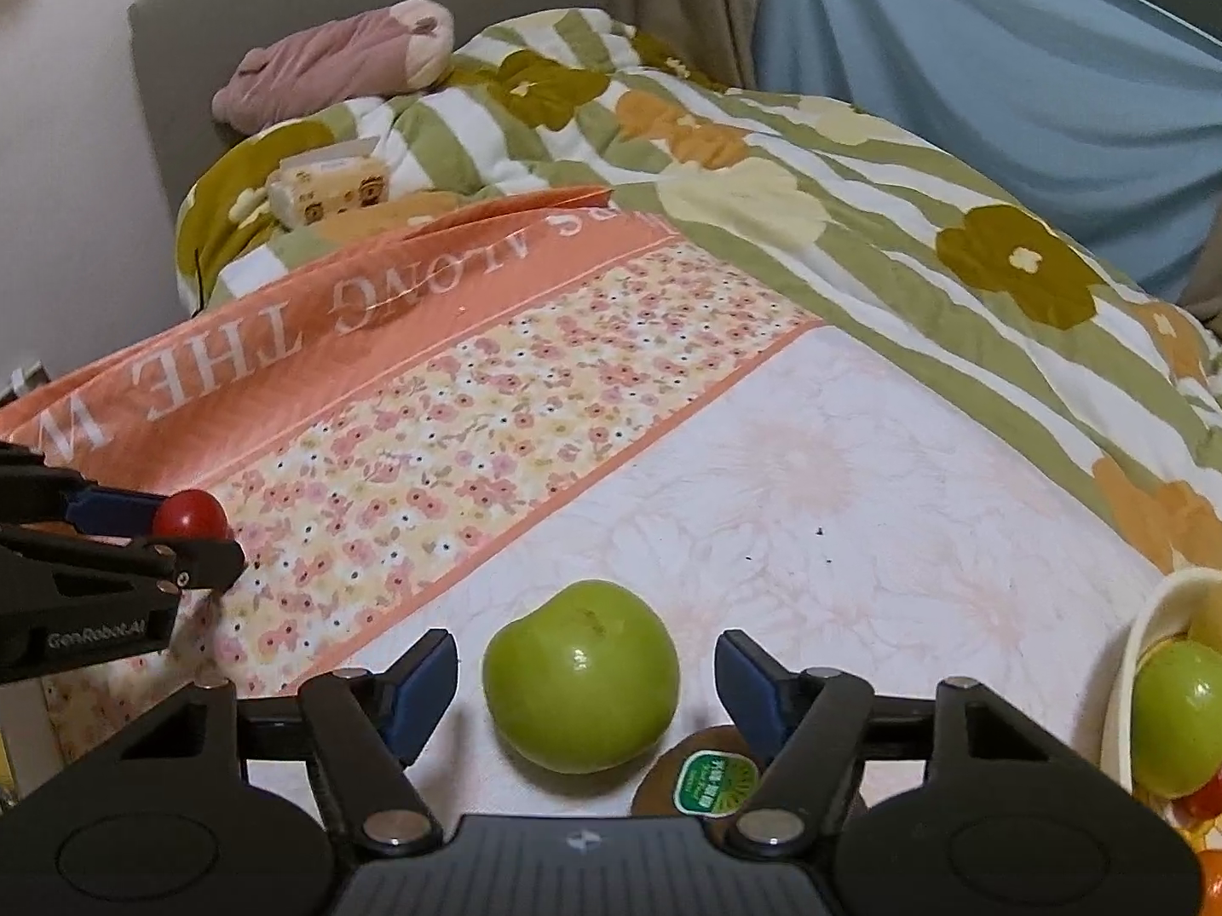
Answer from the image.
Q: Width of the green apple at pixel (581,686) please. (Unit: centimetres)
A: about 5.4 centimetres
Q: The green apple at pixel (581,686) is how far from the camera? (Unit: centimetres)
A: about 15.1 centimetres
Q: How far from the camera would you say the brown kiwi at pixel (705,782) is? (Unit: centimetres)
A: about 14.0 centimetres
